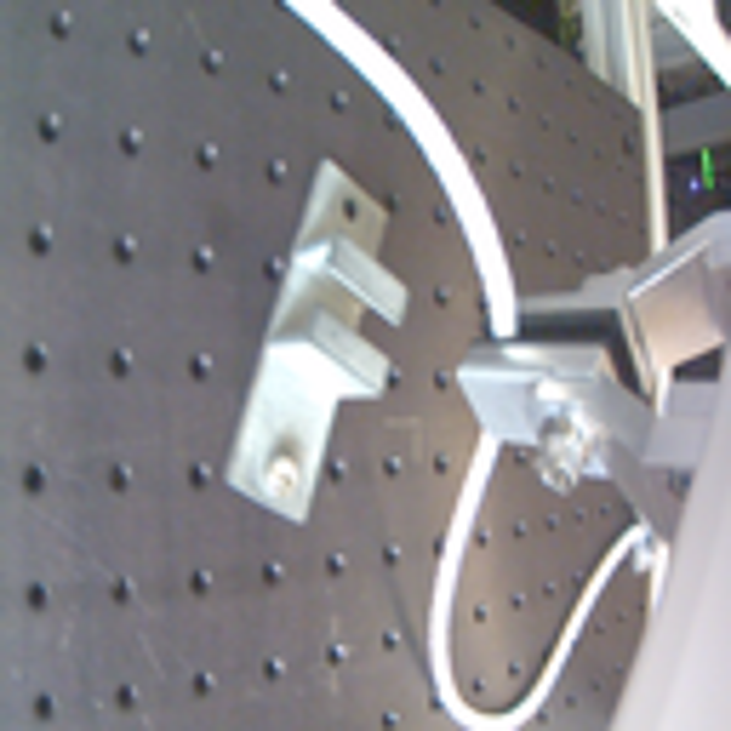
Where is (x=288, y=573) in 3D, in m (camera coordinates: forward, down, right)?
(0.202, 0.055, -0.025)

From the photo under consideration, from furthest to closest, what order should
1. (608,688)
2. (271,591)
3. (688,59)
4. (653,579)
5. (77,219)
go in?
(688,59) → (653,579) → (608,688) → (271,591) → (77,219)

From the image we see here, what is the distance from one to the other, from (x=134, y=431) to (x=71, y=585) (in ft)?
0.131

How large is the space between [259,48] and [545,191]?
16.2 centimetres

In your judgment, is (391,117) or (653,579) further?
(653,579)

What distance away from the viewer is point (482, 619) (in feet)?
0.853

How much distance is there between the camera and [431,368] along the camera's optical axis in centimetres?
24.3

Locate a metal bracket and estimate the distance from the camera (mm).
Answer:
(322, 339), 179 mm

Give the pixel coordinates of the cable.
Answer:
[482, 271]

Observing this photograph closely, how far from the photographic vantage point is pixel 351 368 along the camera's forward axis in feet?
0.606

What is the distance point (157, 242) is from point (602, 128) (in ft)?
0.893

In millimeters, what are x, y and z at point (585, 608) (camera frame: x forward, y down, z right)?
(302, 100, 122)

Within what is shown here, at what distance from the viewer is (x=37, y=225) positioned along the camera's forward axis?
15.6 cm

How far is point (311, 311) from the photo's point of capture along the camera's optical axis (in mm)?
181

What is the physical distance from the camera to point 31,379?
0.506 feet

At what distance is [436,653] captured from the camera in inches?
8.96

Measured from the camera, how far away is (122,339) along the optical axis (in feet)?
0.561

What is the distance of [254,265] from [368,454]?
0.224ft

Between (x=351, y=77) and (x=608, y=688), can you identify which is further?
(x=608, y=688)
